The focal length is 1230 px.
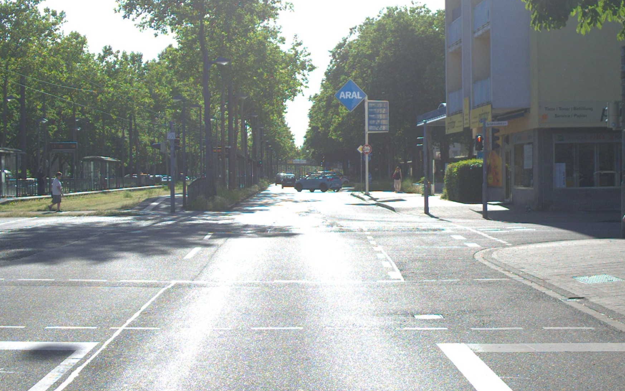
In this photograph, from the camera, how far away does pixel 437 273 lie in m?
18.3

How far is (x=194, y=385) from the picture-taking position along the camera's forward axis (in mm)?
8840

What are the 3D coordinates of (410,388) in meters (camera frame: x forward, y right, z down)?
(8.75, 0.70, 1.37)

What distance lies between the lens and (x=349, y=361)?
1000cm

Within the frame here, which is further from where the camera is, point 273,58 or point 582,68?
point 273,58

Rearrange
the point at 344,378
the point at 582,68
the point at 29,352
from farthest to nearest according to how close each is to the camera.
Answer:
the point at 582,68
the point at 29,352
the point at 344,378

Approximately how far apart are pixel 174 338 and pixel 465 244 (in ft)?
50.3

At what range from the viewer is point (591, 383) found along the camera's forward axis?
9067 millimetres

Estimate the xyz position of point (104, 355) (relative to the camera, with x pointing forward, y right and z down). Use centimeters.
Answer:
(1023, -173, 132)

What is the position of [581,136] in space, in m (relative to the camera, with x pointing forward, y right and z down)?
(45.77, 10.04, -2.19)

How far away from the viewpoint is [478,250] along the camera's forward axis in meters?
23.2

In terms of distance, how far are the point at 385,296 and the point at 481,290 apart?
1.42m

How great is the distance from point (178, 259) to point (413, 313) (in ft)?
27.9

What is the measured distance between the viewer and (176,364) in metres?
9.88

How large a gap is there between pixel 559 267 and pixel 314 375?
9.97 metres

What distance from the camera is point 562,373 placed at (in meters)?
9.44

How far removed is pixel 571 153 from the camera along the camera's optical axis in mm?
53094

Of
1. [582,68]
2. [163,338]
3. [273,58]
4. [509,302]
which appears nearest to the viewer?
[163,338]

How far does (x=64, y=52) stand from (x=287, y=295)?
56.4 meters

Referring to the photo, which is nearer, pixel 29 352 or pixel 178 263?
pixel 29 352

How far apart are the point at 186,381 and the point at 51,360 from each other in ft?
5.19

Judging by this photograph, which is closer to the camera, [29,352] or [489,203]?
[29,352]

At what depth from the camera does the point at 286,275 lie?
18140mm
